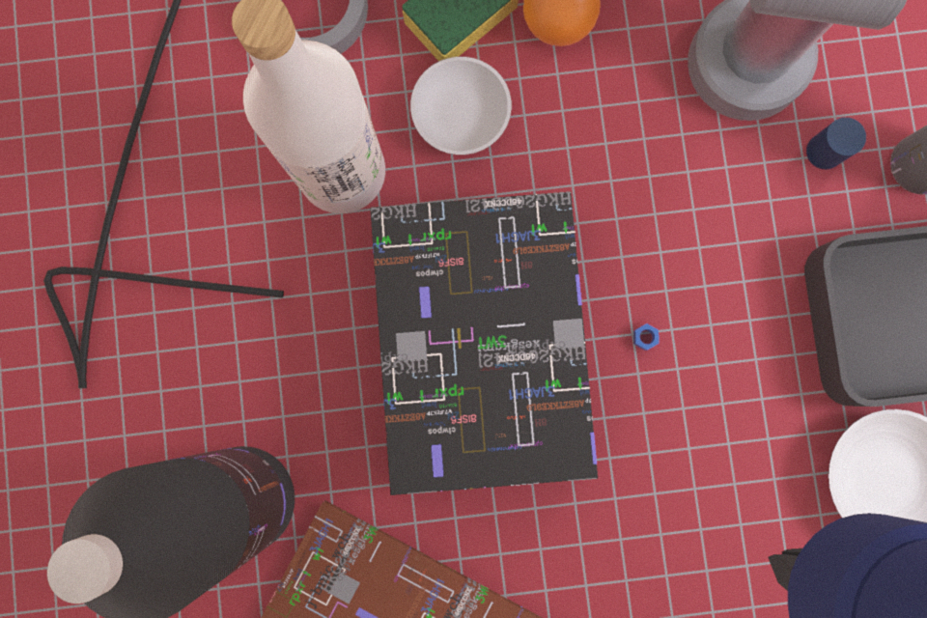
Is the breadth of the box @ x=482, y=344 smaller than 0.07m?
nope
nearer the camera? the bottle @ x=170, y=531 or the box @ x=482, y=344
the bottle
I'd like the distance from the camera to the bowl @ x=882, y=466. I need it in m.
0.730m
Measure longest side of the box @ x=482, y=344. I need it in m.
0.221m
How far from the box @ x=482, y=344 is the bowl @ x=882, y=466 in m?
0.351m
